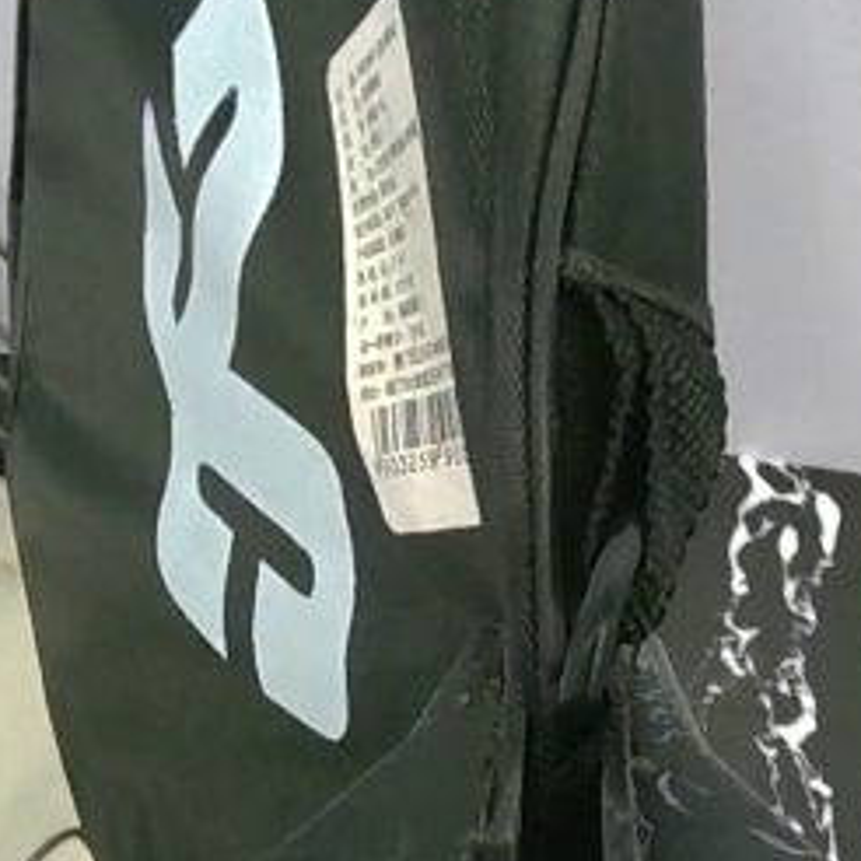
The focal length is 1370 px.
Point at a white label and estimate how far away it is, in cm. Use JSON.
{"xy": [404, 393], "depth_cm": 13.8}
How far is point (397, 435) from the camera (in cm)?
14.1
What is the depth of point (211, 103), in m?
0.174
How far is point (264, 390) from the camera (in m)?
0.173
